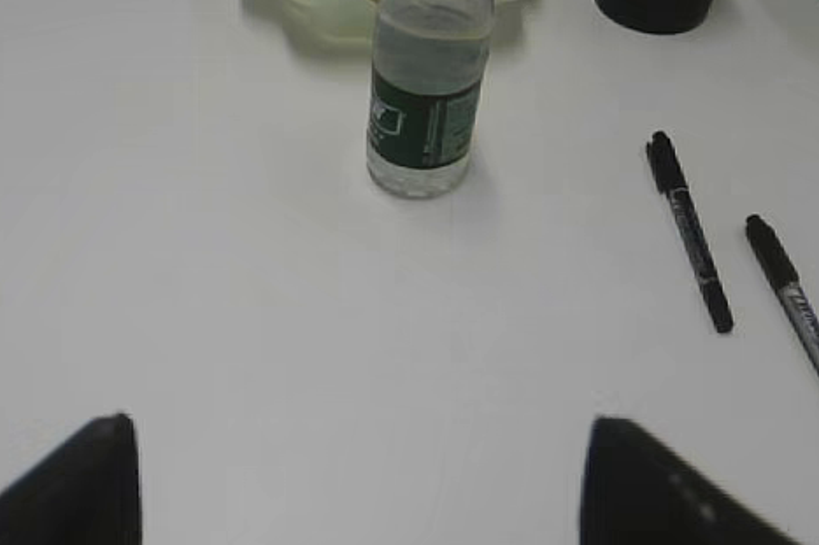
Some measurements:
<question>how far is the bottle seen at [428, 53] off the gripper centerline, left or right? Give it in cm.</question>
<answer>Right: 3.9cm.</answer>
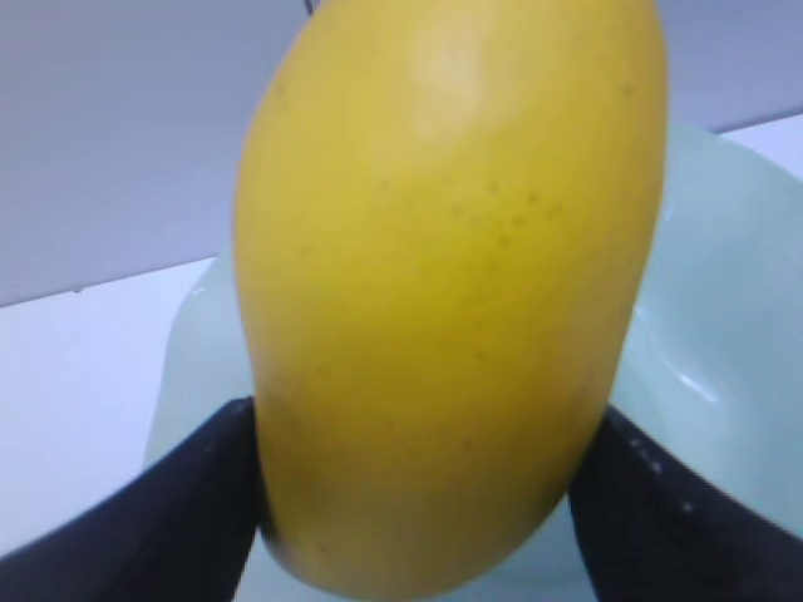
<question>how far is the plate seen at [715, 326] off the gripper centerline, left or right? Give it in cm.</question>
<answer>Right: 10.1cm.</answer>
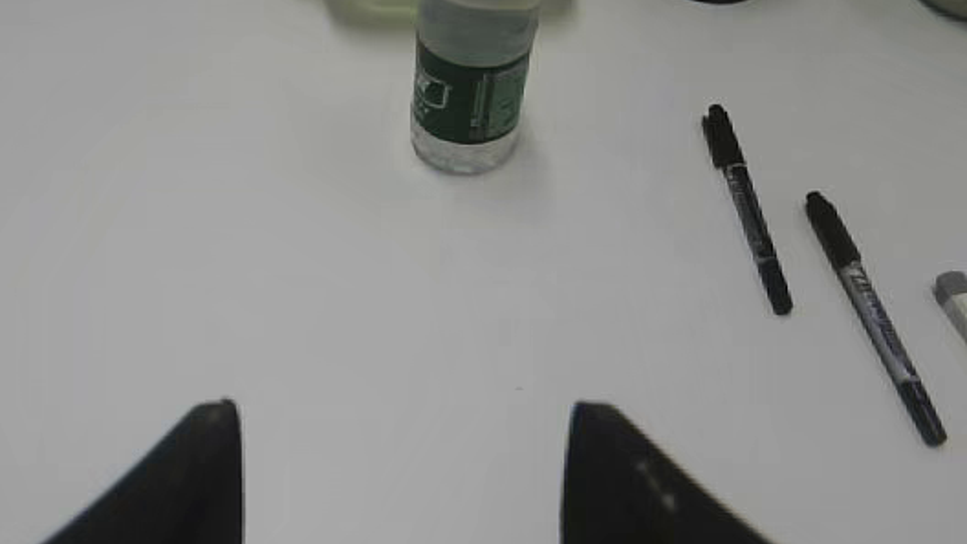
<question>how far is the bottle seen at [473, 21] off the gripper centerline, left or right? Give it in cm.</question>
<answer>Right: 3.8cm.</answer>
